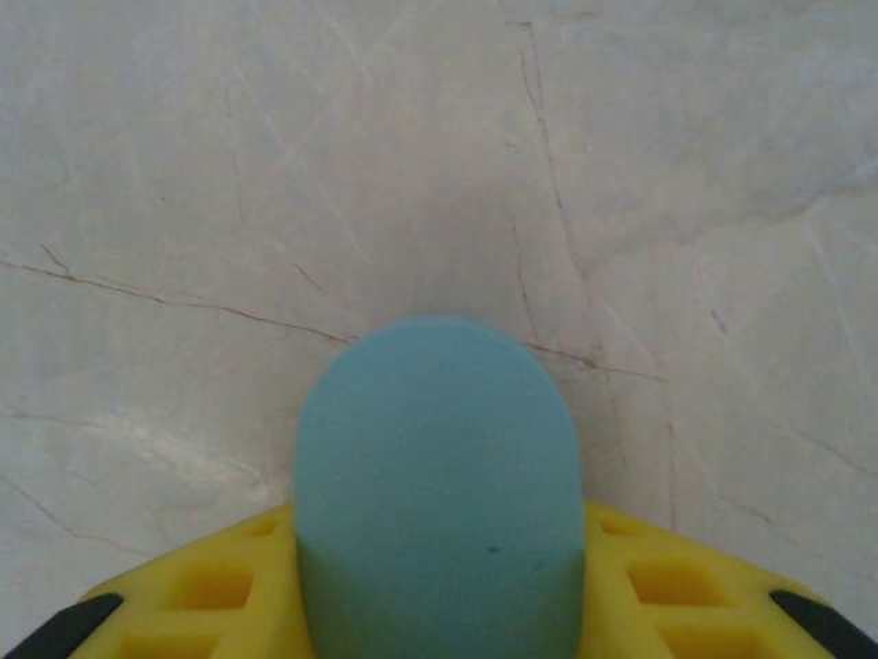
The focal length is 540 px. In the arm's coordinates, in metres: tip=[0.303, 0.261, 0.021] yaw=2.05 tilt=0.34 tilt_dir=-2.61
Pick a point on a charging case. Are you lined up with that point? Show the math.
Charging case: at (439, 481)
Spot straight below the gripper: (441, 534)
Error right in the picture ≈ 0.001 m
Error up in the picture ≈ 0.017 m
Picture right, in the arm's axes = (cos(yaw), sin(yaw)) = (cos(2.05), sin(2.05)) = (-0.461, 0.887)
Picture up, in the arm's axes = (-sin(yaw), cos(yaw)) = (-0.887, -0.461)
Move = error right * picture right + error up * picture up = 0.001 * (-0.461, 0.887) + 0.017 * (-0.887, -0.461) = (-0.016, -0.007) m
Target = tip + move = (0.303, 0.261) + (-0.016, -0.007) = (0.287, 0.254) m
Distance to move = sqrt((-0.016)^2 + (-0.007)^2) = 0.017 m
Lined up (within 0.02 m)? 0.017 < 0.02, so yes
